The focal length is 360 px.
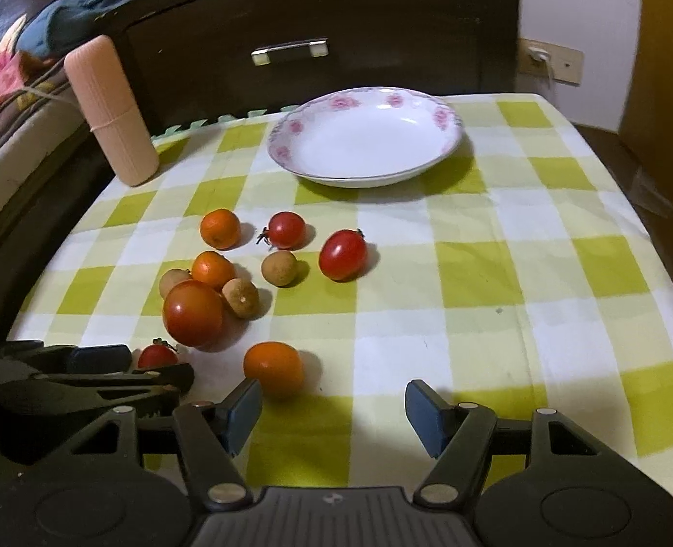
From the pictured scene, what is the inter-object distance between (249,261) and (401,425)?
16.7 cm

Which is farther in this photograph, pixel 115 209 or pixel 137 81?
pixel 137 81

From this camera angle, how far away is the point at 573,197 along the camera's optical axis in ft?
0.87

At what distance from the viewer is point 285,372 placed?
18.5cm

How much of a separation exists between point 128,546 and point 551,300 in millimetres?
249

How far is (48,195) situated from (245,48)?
30.8 centimetres

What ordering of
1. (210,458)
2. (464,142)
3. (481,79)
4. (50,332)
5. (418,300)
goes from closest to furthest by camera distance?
(210,458) < (418,300) < (50,332) < (464,142) < (481,79)

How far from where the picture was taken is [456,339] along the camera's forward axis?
0.21 m

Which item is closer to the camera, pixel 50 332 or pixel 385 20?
pixel 50 332

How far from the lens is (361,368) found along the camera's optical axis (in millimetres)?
205

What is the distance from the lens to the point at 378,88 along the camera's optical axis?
37.2cm

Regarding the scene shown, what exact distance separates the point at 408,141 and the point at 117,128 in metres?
0.31

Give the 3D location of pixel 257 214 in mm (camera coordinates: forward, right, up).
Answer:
(311, -69, 53)

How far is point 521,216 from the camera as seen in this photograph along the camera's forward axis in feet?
0.86

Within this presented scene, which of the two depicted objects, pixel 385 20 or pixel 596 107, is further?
pixel 596 107

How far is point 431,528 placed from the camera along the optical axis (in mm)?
45

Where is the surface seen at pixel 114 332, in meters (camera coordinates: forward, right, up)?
(0.245, -0.176, -0.044)

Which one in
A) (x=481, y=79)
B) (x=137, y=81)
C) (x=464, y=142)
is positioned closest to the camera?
(x=464, y=142)

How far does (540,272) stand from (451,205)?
0.09 meters

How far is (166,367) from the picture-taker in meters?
0.19

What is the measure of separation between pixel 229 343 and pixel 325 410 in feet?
0.26

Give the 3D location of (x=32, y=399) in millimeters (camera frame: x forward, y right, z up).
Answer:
(94, -115, -44)

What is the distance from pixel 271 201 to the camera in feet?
1.05
